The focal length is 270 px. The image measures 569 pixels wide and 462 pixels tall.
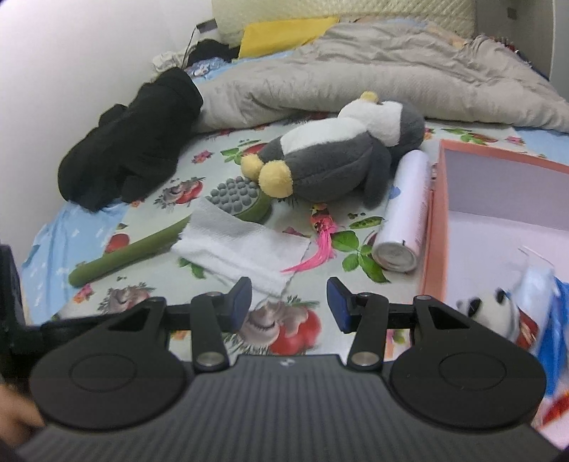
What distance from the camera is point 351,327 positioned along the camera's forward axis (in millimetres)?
101

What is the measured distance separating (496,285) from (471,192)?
0.456ft

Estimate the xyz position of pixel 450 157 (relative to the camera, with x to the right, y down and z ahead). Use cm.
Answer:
(21.3, -8.5, 29.4)

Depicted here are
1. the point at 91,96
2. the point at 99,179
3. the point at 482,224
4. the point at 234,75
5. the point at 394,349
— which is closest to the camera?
the point at 394,349

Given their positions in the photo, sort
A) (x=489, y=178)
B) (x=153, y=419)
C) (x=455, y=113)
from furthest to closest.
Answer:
(x=455, y=113)
(x=489, y=178)
(x=153, y=419)

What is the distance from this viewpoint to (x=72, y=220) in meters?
0.594

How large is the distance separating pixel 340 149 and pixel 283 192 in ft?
0.312

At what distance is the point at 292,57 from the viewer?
933 millimetres

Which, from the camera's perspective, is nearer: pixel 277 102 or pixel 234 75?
pixel 277 102

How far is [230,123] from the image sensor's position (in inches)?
26.35

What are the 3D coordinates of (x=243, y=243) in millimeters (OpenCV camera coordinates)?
(-68, 31, 396)

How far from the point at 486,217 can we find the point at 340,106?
405 millimetres

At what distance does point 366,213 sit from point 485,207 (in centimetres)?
19.3

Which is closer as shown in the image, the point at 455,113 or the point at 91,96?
the point at 455,113

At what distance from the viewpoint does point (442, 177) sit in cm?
24.7

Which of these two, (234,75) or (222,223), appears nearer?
(222,223)

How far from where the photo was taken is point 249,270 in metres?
0.355

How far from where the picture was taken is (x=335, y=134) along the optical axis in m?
0.355

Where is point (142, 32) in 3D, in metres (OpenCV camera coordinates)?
(-1.052, -1.373, 1.316)

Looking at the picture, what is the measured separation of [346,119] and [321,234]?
7.43 inches

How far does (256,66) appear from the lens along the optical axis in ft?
3.198

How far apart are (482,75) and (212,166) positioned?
2.747 feet

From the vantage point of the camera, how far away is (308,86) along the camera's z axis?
1.878 feet
